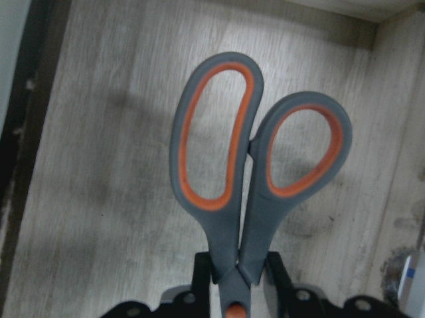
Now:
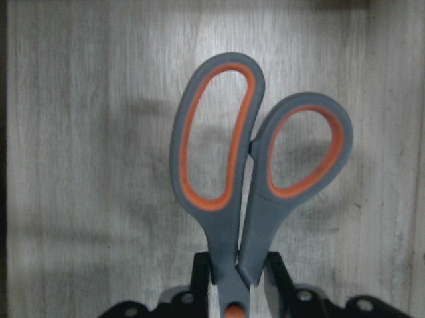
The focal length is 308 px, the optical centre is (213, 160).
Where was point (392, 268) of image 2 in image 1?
[351, 276]
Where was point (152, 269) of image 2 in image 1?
[137, 244]
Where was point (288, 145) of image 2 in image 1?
[282, 153]
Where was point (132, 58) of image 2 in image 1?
[159, 47]
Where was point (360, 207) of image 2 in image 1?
[333, 219]
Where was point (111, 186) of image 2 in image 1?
[116, 160]
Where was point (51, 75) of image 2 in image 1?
[80, 47]
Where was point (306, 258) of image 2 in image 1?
hidden
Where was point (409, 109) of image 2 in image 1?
[390, 142]
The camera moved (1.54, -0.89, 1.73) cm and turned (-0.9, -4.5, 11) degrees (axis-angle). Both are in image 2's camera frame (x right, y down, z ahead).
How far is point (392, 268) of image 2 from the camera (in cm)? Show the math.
Same point in image 1: (351, 276)
Lens distortion: small
With the camera's turn undone = (351, 276) rotated by (0.9, 4.5, -11) degrees = (400, 244)
Shift in y = 244 − 268 = -24 px
Pixels from centre = 244 − 160 = 84 px
Depth = (focal length × move down − pixels from centre × move ahead) ÷ shift = (308 × (-0.89) − 84 × 1.73) ÷ (-24) = (-274.12 − 145.32) ÷ (-24) = -419.44 ÷ (-24) = 17.5 cm
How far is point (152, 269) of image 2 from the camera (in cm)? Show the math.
Same point in image 1: (137, 244)
Lens distortion: small
With the camera's turn undone = (137, 244) rotated by (0.9, 4.5, -11) degrees = (179, 248)
Shift in x = 179 − 152 = 27 px
Pixels from centre = 179 − 213 = -34 px
Depth = (focal length × move right − pixels from centre × move ahead) ÷ shift = (308 × 1.54 − (-34) × 1.73) ÷ 27 = (474.32 − (-58.82)) ÷ 27 = 533.14 ÷ 27 = 19.7 cm
